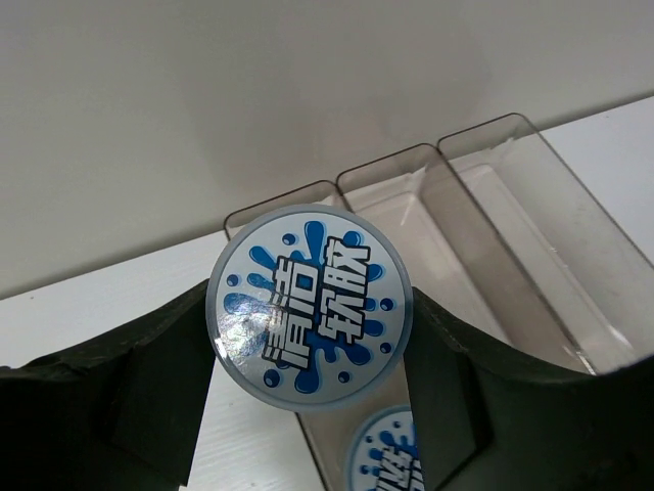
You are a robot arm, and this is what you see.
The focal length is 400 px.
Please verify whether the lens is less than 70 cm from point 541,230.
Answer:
yes
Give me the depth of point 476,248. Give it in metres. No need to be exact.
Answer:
0.28 m
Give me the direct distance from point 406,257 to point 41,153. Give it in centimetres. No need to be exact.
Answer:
24 cm
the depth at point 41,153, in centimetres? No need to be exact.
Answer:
20 cm
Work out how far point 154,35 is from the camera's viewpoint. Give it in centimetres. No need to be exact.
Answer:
17 cm
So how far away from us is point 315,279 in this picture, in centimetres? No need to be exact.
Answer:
11 cm
